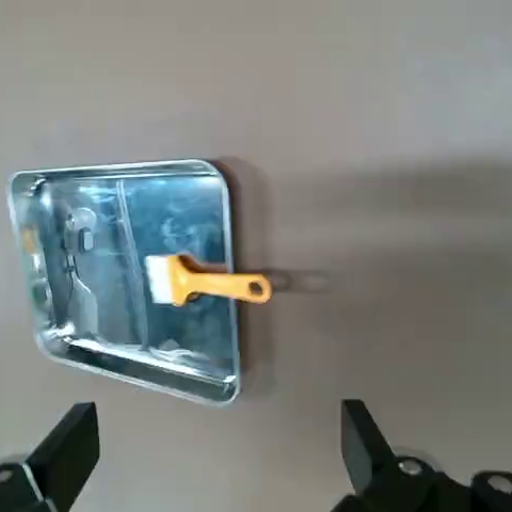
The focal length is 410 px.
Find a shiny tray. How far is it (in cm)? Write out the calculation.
Pixel: (107, 321)
Edges: (116, 164), (130, 381)
Size in pixels = √((130 - 116)² + (381 - 164)²) = 217 px
Actual size ≈ 20.6 cm
Depth = focal length · actual size / size in pixels = 410 · 20.6 / 217 = 38.9 cm
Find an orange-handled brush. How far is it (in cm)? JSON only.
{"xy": [207, 284], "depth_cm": 32.7}
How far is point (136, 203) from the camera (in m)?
0.371
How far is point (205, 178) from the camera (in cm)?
32.6
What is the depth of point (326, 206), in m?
0.288
